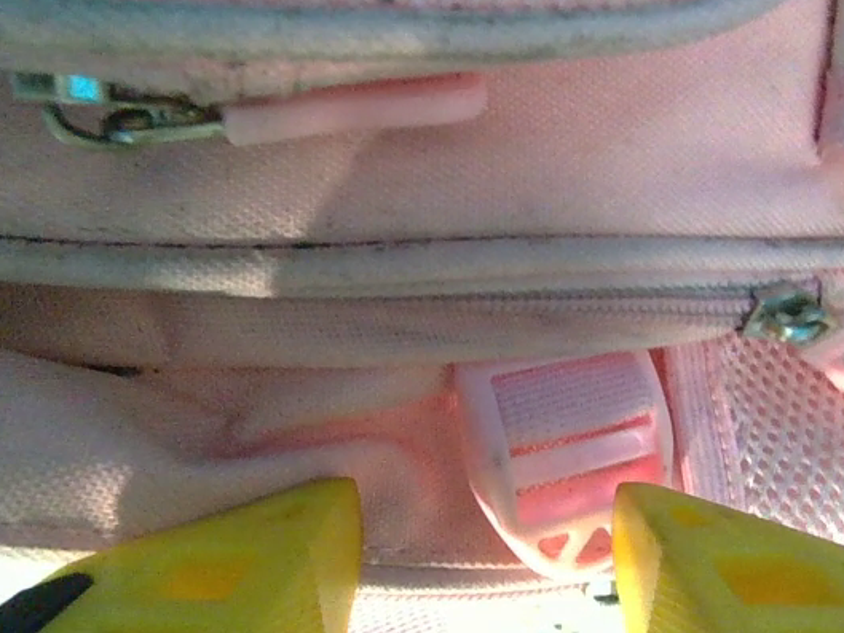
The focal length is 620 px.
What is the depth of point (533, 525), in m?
0.08
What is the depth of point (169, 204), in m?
0.07
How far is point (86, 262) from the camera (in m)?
0.07
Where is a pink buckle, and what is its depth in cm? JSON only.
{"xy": [565, 456], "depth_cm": 8.4}
